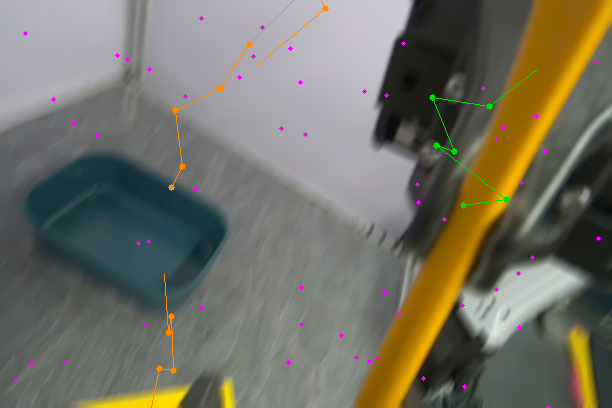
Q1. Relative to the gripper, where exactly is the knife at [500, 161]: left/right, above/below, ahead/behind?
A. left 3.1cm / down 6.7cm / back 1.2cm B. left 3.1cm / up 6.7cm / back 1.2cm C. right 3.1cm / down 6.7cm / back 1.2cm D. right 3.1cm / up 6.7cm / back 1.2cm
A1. D

